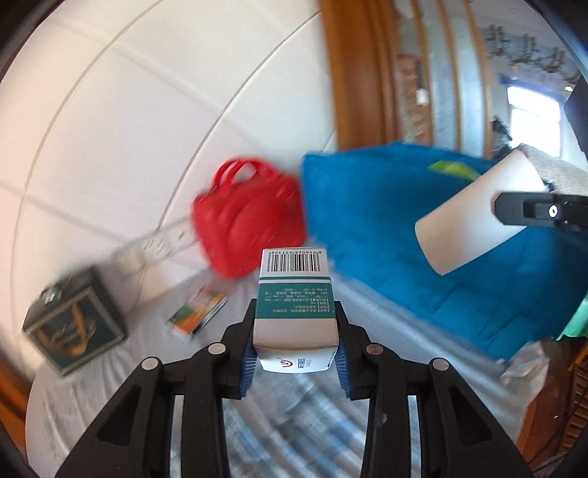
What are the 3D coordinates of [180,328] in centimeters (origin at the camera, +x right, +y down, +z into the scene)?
(-26.1, 18.5, 45.8)

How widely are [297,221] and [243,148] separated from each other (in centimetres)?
27.1

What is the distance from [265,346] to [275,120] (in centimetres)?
71.9

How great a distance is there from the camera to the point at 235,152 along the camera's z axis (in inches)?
23.45

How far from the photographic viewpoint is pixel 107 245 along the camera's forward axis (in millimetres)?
420

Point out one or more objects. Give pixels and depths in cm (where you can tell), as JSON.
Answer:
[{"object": "white cylinder", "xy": [473, 217]}, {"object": "flat orange-green packet", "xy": [198, 309], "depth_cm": 50.6}, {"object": "red handbag", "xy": [249, 217], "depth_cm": 51.8}, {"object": "pale tablecloth", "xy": [147, 348], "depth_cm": 40.3}, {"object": "blue fabric bag", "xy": [380, 239], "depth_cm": 38.2}, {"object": "white-and-teal carton", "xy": [296, 312], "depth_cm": 9.6}]

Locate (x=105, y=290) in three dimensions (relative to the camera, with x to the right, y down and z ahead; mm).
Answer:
(-445, 98, 392)

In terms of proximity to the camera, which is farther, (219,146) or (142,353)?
(219,146)

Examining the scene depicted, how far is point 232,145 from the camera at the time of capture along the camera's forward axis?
0.58 meters

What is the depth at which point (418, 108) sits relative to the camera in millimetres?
976

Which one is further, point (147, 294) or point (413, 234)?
point (147, 294)

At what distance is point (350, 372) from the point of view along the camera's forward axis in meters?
0.07

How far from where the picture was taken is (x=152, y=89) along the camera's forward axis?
36.7 cm

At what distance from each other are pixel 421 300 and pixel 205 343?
43.9 cm

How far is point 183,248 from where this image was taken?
22.74 inches

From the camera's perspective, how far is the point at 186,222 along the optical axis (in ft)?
1.85

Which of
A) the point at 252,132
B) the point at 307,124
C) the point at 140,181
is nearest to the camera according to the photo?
the point at 140,181

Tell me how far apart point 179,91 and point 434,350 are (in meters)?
0.81
